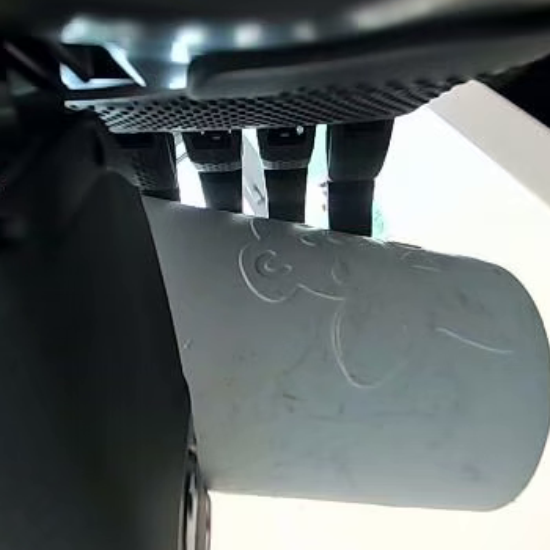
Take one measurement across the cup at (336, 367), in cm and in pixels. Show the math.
Actual size ≈ 5.4 cm
Edges: (313, 498), (360, 238)
Apparent size = √((360 − 313)² + (498 − 238)²) = 264 px
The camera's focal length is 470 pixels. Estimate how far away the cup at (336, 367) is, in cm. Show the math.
Depth = focal length × actual size ÷ apparent size = 470 × 5.4 ÷ 264 = 9.6 cm
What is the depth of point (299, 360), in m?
0.090
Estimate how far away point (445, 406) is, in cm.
9.4
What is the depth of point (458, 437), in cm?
9.5
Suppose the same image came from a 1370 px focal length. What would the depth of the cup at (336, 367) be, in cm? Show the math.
Depth = focal length × actual size ÷ apparent size = 1370 × 5.4 ÷ 264 = 28.0 cm
